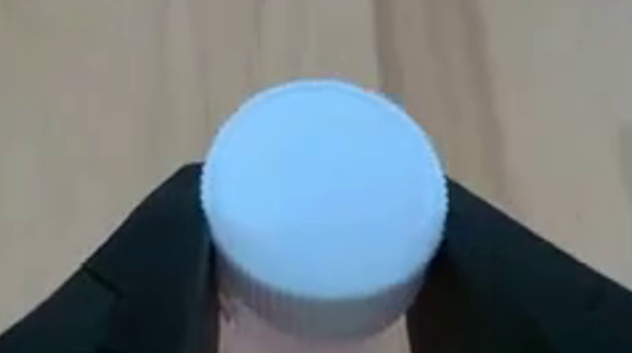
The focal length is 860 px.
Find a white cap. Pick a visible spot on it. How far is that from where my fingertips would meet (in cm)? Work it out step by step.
Where the fingertips would meet: pixel (324, 218), depth ~ 11.0 cm
White cap: pixel (322, 176), depth ~ 9.3 cm
Forward = object depth - fingertip depth = 9.3 - 11.0 = -1.7 cm
Right of the fingertips ~ -0.2 cm
Down from the fingertips ~ -0.7 cm
Total distance = sqrt(forward**2 + right**2 + down**2) = sqrt((-1.7)**2 + (-0.2)**2 + (-0.7)**2) = 1.8 cm
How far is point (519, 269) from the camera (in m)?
0.076
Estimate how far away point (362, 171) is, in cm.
9.3
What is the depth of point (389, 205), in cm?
9.0
